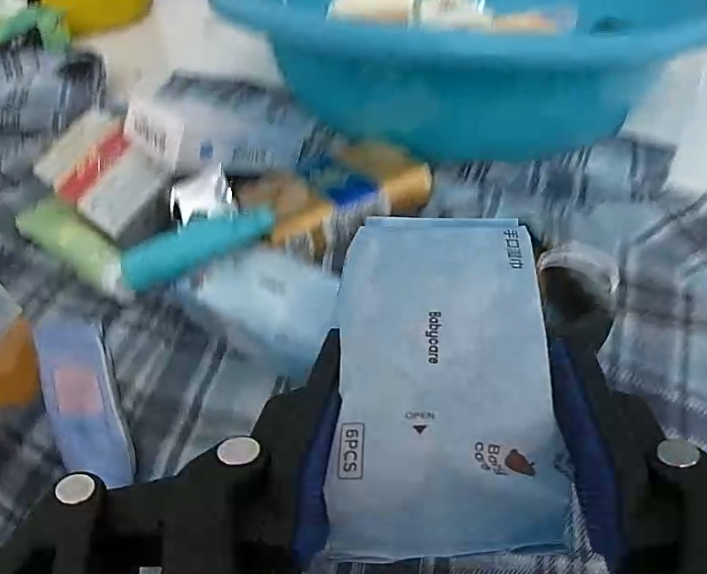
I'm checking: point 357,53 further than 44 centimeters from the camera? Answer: No
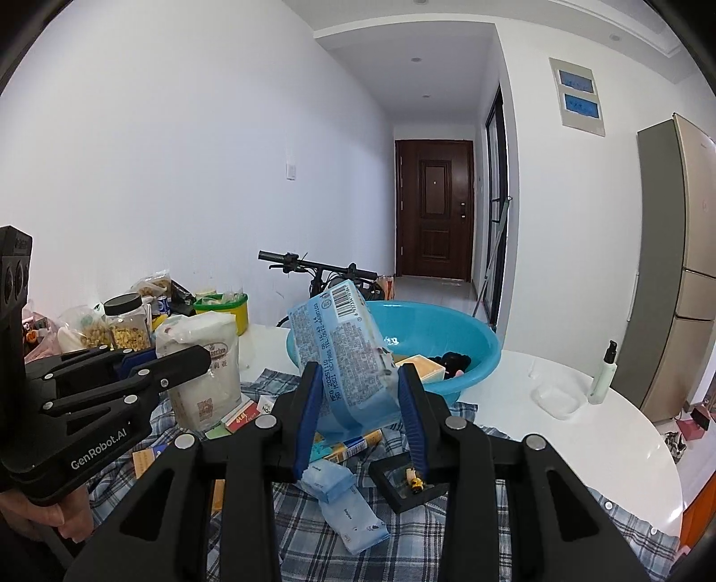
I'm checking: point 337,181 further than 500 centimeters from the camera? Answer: No
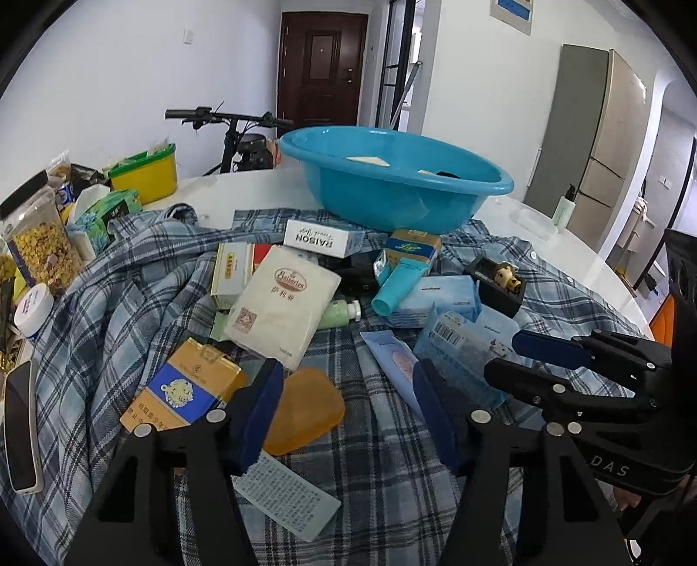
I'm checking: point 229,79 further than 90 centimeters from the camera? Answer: Yes
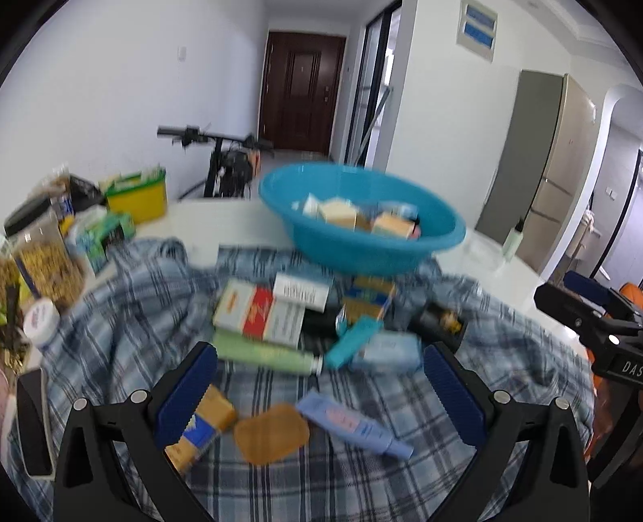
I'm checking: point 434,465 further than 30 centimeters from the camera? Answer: No
